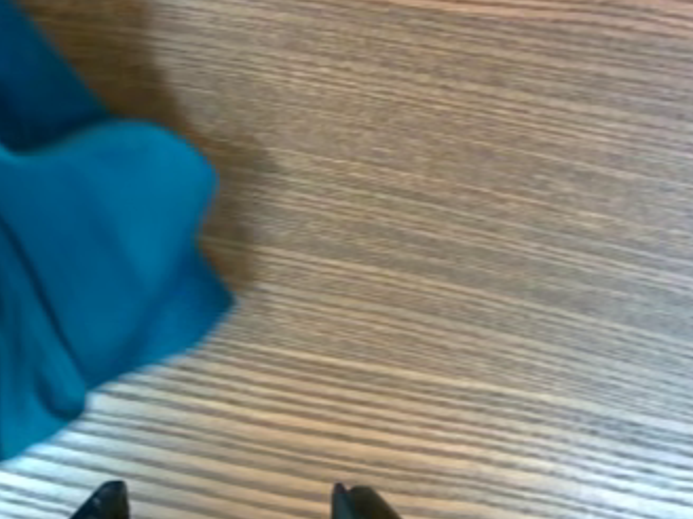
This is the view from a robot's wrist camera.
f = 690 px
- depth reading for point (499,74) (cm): 22.1
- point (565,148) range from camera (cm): 22.6
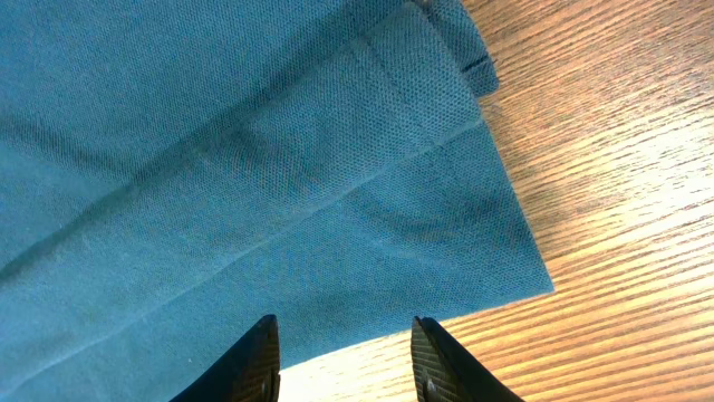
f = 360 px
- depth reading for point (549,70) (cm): 12.2
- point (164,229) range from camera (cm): 15.9
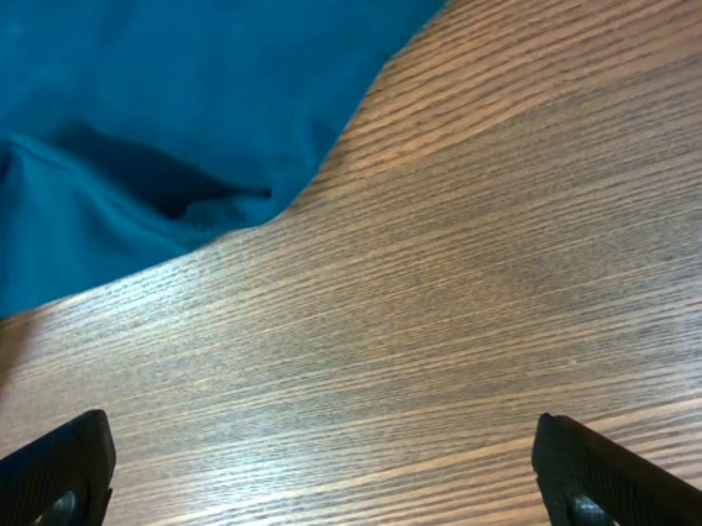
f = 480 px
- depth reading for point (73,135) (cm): 19.8
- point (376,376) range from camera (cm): 20.0
